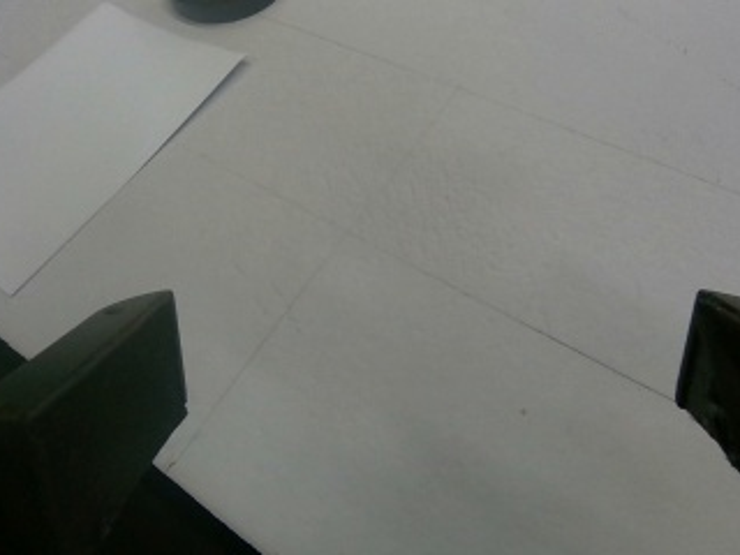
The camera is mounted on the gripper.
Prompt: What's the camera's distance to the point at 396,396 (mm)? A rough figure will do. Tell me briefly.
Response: It's about 171mm away.

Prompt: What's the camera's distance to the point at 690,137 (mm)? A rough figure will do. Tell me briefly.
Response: It's about 207mm away.

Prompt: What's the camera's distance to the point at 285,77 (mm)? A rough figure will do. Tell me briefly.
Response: It's about 249mm away.

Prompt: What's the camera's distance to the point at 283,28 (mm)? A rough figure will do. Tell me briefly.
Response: It's about 267mm away.

